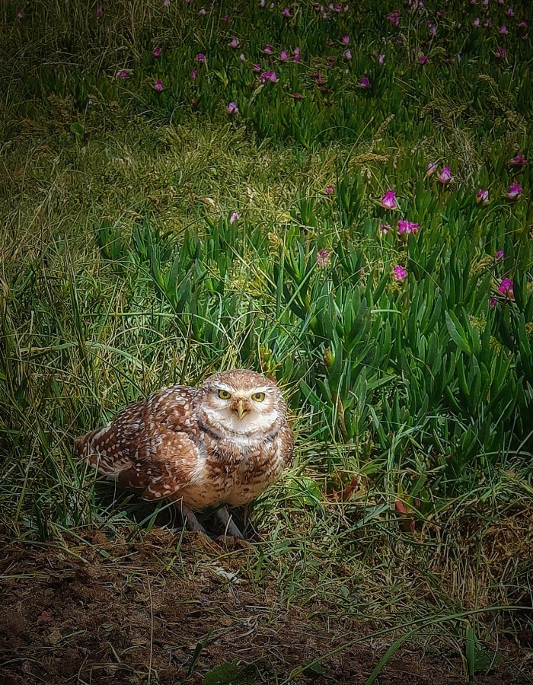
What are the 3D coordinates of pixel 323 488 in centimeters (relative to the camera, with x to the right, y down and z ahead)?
(20, 51, 264)

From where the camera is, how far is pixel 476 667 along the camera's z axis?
179cm

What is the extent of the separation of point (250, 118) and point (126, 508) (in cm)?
341

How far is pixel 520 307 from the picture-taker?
9.64 feet

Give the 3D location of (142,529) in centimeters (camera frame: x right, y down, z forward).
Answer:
(-38, 58, 232)

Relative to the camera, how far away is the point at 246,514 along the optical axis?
2.50 metres

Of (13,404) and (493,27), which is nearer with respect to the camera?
(13,404)

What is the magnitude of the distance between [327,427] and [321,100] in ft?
10.7

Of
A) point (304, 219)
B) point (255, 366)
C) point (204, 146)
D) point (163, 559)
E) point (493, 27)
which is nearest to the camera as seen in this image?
point (163, 559)

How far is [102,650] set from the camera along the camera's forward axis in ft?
5.65

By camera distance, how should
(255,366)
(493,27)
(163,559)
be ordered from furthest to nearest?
(493,27) → (255,366) → (163,559)

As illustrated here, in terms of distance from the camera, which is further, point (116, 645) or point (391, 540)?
point (391, 540)

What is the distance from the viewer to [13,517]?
2250 millimetres

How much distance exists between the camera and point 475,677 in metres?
1.78

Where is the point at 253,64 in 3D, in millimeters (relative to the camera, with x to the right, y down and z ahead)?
(-96, -2128, 5738)

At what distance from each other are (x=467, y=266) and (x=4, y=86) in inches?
165

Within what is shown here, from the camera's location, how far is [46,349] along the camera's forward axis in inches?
101

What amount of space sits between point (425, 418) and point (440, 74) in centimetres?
394

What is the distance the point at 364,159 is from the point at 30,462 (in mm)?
2062

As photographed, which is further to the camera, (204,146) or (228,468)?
(204,146)

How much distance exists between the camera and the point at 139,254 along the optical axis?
137 inches

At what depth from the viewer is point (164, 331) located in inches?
119

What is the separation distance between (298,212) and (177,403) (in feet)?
6.23
